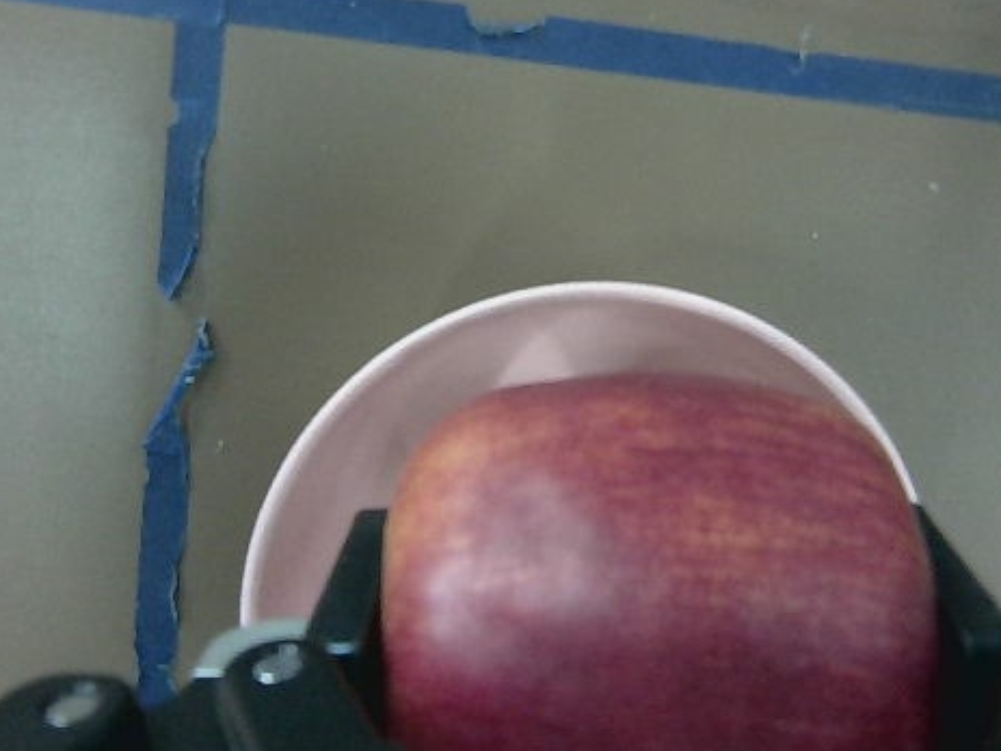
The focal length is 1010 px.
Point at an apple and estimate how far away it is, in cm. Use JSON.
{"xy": [658, 594], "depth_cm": 11.0}
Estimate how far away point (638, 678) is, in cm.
10.8
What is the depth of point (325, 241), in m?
0.214
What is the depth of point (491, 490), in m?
0.121
